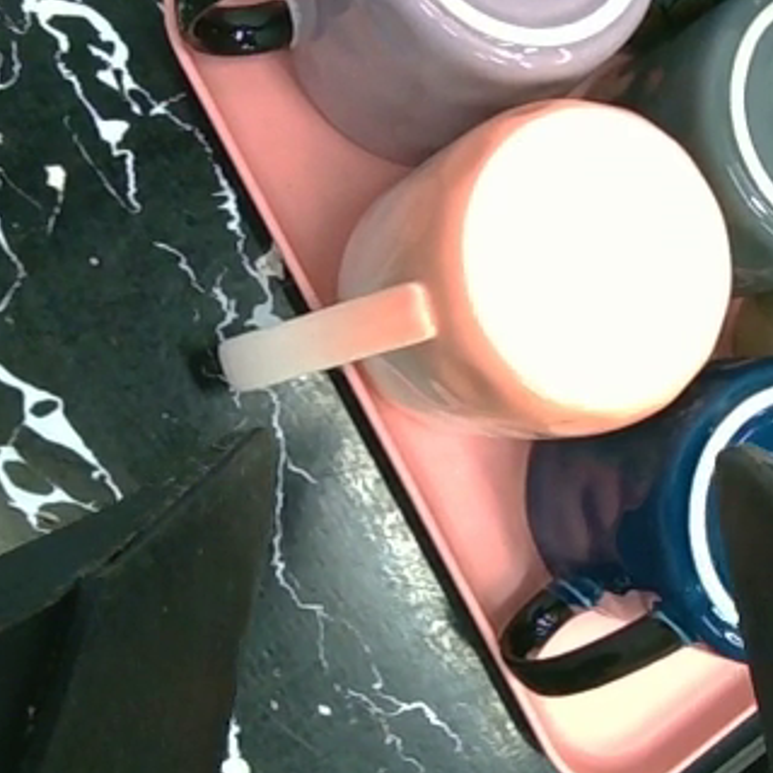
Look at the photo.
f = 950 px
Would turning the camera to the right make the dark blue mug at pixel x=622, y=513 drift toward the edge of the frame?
no
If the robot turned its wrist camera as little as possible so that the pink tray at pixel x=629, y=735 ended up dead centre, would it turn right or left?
right
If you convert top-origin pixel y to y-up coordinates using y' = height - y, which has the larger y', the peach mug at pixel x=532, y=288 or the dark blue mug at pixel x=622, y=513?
the peach mug
